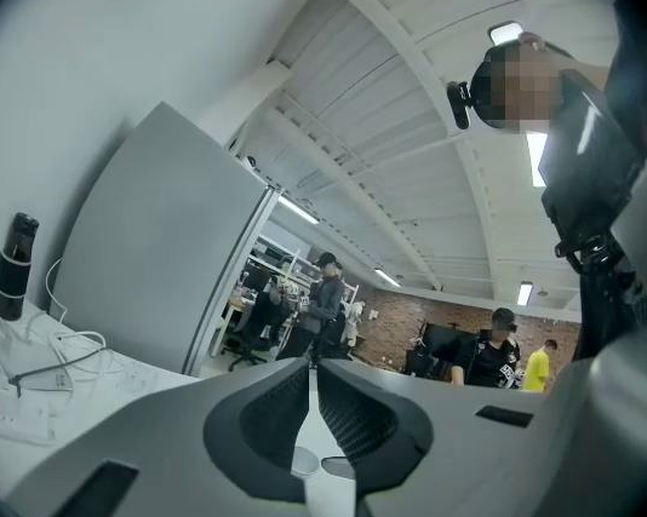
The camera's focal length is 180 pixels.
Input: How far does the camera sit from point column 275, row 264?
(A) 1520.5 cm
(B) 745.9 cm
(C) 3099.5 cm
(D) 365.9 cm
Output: D
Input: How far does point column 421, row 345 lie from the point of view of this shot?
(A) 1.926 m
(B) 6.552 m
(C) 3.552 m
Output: C
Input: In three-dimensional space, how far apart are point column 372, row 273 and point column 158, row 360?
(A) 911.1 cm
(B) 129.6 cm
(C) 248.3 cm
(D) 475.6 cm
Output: D
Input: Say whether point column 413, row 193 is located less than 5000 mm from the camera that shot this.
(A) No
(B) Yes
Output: B
